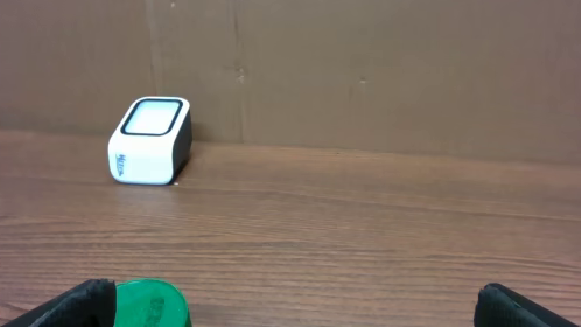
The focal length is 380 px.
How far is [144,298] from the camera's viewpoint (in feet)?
0.74

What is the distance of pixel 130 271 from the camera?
0.36m

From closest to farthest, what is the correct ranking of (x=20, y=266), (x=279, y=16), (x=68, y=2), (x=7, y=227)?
(x=20, y=266), (x=7, y=227), (x=279, y=16), (x=68, y=2)

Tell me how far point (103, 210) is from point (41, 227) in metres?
0.07

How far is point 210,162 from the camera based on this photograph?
0.58 meters

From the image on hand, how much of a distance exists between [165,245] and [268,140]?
11.37 inches

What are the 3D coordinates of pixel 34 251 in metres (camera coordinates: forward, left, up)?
(0.392, 0.265, -0.091)

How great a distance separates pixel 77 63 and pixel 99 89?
0.05m

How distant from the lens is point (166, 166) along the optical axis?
0.50m

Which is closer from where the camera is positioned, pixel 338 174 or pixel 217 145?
pixel 338 174

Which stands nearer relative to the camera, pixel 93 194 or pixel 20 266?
pixel 20 266

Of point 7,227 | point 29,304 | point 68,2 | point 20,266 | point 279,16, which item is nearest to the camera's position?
point 29,304

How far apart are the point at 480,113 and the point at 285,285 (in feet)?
1.37

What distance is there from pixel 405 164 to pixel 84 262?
17.38 inches

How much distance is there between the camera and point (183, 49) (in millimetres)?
596

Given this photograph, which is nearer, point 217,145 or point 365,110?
point 365,110

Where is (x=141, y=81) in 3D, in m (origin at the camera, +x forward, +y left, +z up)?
(0.631, 0.247, 0.137)

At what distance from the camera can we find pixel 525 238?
1.346 ft

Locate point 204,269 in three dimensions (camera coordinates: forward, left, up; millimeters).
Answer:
(368, 83, -102)

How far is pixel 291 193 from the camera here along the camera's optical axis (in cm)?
50.0

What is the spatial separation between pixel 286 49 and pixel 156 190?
0.913 ft

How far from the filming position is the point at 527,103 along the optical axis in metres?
0.56

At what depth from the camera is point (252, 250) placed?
1.291ft
